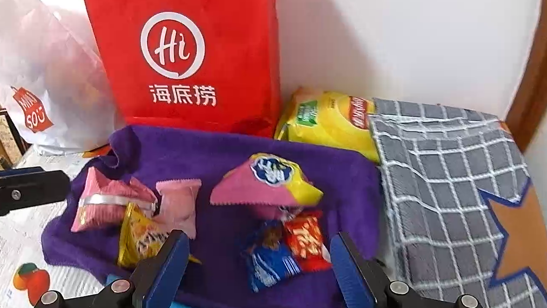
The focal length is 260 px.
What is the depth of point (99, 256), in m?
0.23
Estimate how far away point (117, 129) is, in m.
0.38
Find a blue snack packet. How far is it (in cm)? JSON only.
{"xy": [269, 259], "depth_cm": 22.1}
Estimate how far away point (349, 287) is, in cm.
8.7
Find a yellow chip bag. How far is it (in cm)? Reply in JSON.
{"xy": [333, 119], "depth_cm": 33.0}
